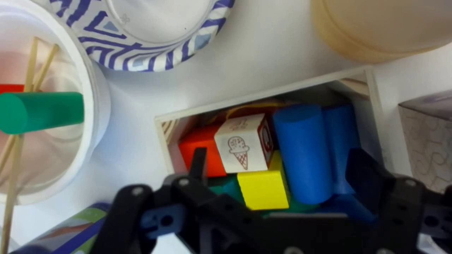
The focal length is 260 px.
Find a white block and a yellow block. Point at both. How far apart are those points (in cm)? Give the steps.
White block: at (244, 141), depth ≈ 16.6 cm
Yellow block: at (266, 193), depth ≈ 17.2 cm
Difference in the image plane ≈ 3.8 cm
Depth difference = 17.2 - 16.6 = 0.6 cm
Distance = sqrt(difference in the image plane^2 + depth difference^2) = sqrt(3.8^2 + 0.6^2) = 3.8 cm
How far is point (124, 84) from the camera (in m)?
0.234
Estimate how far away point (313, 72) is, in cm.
20.1
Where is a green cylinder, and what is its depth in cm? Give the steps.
Position in the image: (33, 111)
Edge pixels: (41, 92), (42, 129)
Span in pixels = sqrt((42 - 41)^2 + (129 - 92)^2) = 37 px
Physical span ≈ 2.8 cm
Distance = focal length * physical span / span in pixels = 260 * 2.8 / 37 = 19.7 cm
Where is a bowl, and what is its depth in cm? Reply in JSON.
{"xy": [140, 35], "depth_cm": 22.4}
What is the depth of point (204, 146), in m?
0.176
